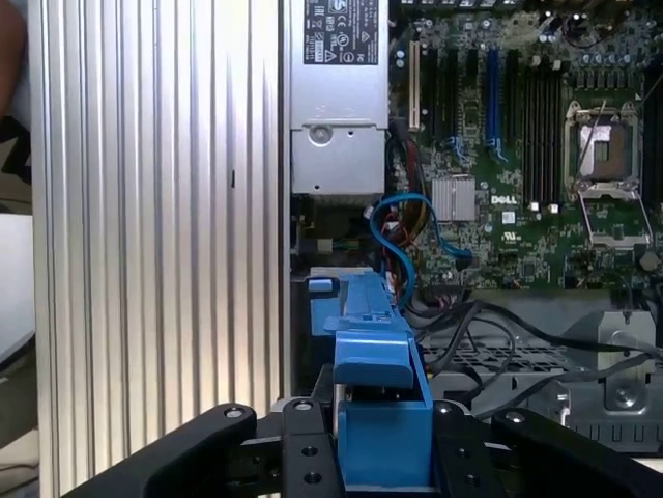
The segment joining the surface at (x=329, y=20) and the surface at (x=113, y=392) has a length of 41.6 cm.
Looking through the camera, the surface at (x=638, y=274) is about 42.4 cm away.
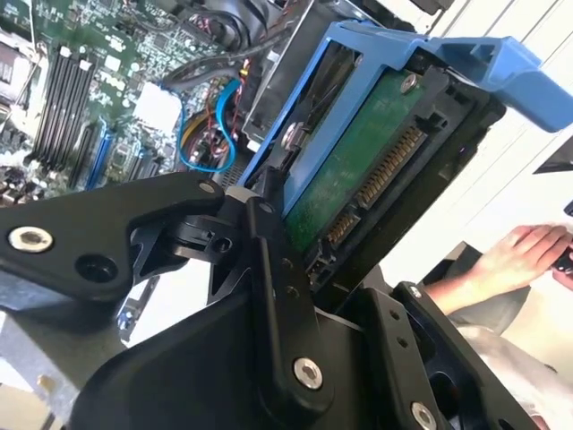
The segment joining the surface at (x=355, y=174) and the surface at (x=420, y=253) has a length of 46.0 cm.
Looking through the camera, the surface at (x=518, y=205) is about 58.2 cm away.
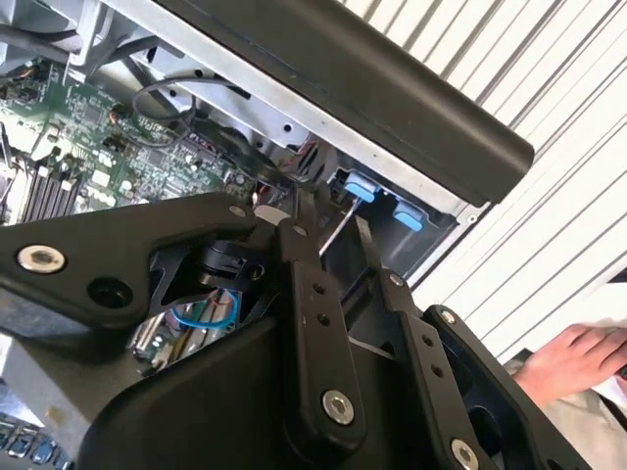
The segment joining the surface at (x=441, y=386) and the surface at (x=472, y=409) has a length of 2.6 cm.
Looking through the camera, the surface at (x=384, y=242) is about 27.4 cm away.
